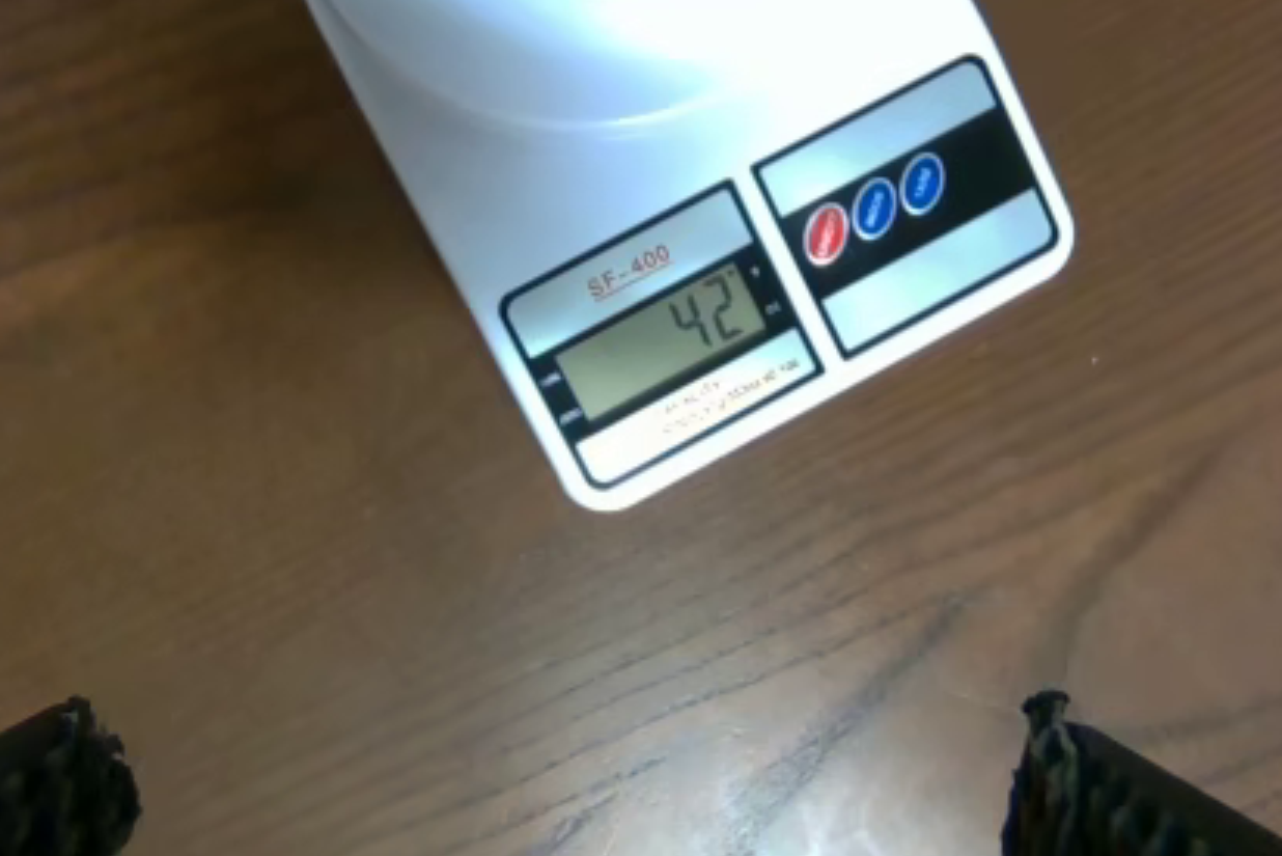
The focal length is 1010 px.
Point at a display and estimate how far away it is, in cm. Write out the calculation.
Location: (704, 315)
Opposite edges: (572, 386), (750, 297)
Span in pixels = sqrt((750 - 572)^2 + (386 - 297)^2) = 199 px
Real span: about 5.1 cm
Distance from the camera = focal length * real span / span in pixels = 1010 * 5.1 / 199 = 25.9 cm
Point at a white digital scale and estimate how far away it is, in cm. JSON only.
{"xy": [717, 157], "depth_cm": 25.4}
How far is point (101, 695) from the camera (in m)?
0.27
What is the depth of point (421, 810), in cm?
26.8
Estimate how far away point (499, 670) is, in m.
0.27
